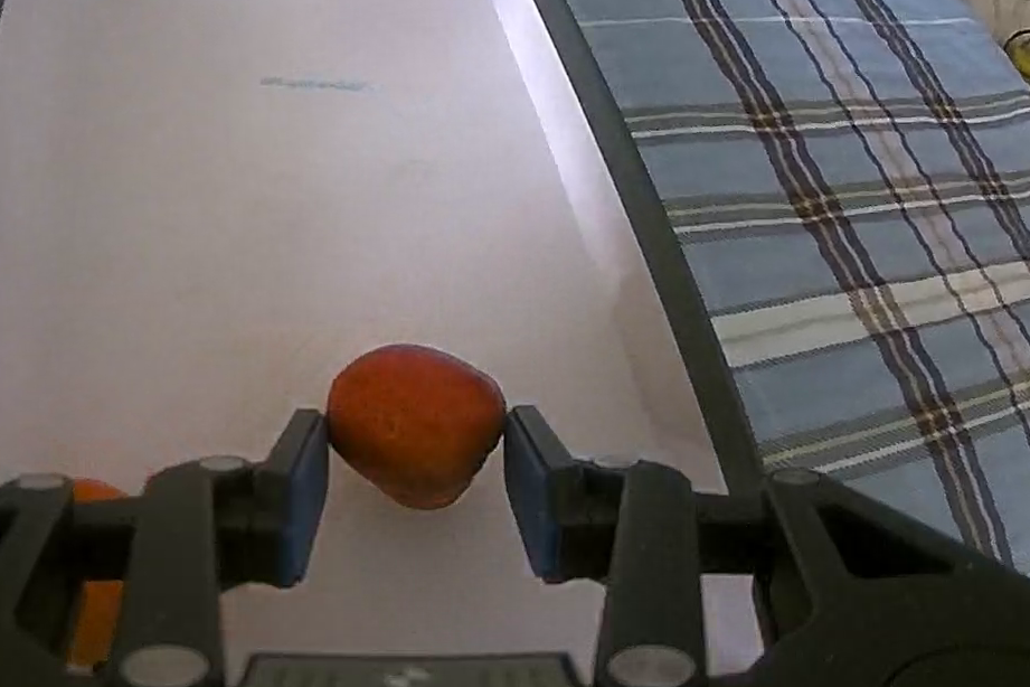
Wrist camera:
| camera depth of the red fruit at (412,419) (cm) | 13.4 |
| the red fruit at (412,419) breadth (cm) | 2.8 |
